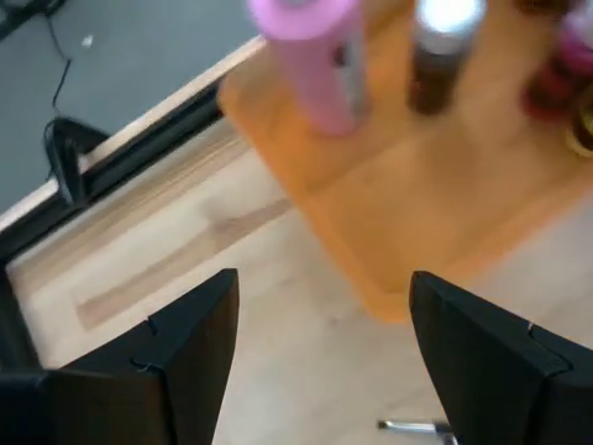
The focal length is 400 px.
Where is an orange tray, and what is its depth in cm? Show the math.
Position in the image: (424, 192)
Edges: (301, 210), (552, 33)
Span in the image = sqrt((552 - 301)**2 + (210 - 33)**2) = 307 px
Actual span ~ 21.3 cm
Distance = focal length * actual span / span in the image = 400 * 21.3 / 307 = 27.8 cm
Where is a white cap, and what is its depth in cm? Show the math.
Position in the image: (440, 31)
Edges: (418, 27), (476, 27)
Span in the image = 476 - 418 = 58 px
Actual span ~ 2.8 cm
Distance = focal length * actual span / span in the image = 400 * 2.8 / 58 = 19.3 cm
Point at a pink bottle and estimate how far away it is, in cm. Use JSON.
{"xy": [311, 29], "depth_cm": 16.9}
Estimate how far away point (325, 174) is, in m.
0.299
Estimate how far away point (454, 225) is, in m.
0.274
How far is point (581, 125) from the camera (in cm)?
23.9
